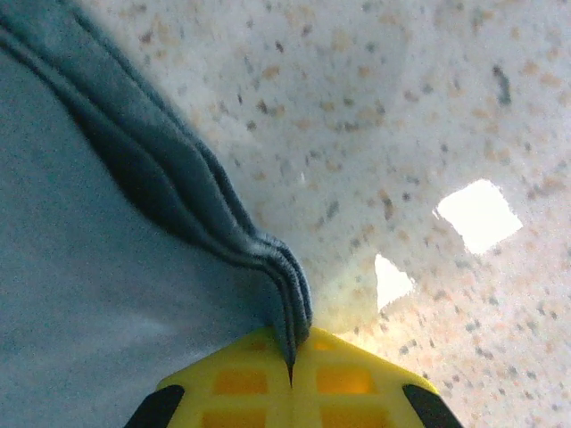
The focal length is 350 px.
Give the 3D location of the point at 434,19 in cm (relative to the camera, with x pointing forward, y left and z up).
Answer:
(6.4, -2.7, 3.7)

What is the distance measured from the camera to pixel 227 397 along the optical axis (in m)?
0.060

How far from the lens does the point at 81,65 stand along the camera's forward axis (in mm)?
73

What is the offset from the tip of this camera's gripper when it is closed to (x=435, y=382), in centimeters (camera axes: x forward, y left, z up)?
(0.8, -4.2, -1.3)

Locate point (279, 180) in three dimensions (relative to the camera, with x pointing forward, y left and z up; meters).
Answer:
(0.080, 0.002, 0.008)

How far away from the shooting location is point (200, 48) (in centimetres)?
7.0

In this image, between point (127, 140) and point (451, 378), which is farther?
point (451, 378)

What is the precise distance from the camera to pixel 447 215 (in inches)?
3.15

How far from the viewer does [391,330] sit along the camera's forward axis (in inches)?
3.72

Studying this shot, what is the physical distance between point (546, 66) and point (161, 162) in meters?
0.081

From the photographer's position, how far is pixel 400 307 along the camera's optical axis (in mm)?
91

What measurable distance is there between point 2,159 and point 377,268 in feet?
0.305

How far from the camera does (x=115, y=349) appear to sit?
102mm

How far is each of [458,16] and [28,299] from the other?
4.88 inches

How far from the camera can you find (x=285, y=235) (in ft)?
0.281

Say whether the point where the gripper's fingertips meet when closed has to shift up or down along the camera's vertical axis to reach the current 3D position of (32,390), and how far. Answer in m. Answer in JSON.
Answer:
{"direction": "down", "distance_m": 0.021}

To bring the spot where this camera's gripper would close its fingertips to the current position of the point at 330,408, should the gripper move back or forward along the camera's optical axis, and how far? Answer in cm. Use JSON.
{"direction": "back", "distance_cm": 3.6}

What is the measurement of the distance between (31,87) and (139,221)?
3.6 cm

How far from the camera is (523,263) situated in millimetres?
83

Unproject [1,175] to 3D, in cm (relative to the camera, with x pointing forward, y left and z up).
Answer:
(8.2, 6.8, 1.0)

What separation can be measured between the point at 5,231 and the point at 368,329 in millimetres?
98

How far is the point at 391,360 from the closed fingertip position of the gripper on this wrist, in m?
0.030

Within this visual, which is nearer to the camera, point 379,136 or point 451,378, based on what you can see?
point 379,136

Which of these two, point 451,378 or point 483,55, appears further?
point 451,378
